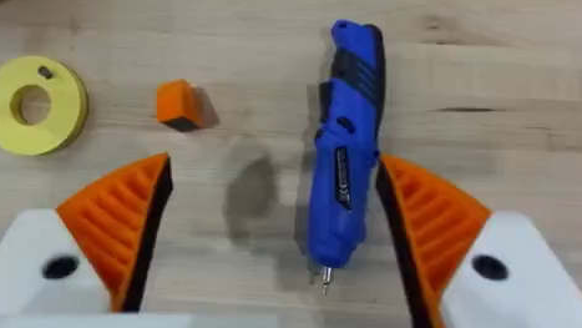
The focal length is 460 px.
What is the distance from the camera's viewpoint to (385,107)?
1.389ft

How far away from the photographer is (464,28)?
0.43 metres

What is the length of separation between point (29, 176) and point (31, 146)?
3.2 cm

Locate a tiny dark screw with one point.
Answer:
(46,72)

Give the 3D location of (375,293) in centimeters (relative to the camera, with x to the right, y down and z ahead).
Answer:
(7.5, 11.6, 42.2)

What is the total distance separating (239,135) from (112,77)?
0.13m

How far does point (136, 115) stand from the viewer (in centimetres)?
41.2

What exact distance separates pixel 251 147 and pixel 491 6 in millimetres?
262

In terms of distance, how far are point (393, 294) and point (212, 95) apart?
0.24 m

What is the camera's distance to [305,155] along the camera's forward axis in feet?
1.38

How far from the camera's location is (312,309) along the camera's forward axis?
41.9 cm

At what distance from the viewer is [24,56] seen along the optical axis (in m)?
0.39

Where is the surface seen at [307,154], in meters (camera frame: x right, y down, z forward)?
(0.014, -0.009, 0.420)

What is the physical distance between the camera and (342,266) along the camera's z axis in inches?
15.28

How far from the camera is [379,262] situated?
0.42 meters

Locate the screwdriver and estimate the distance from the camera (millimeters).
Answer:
(347, 156), 377 millimeters

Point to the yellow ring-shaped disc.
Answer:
(34,105)
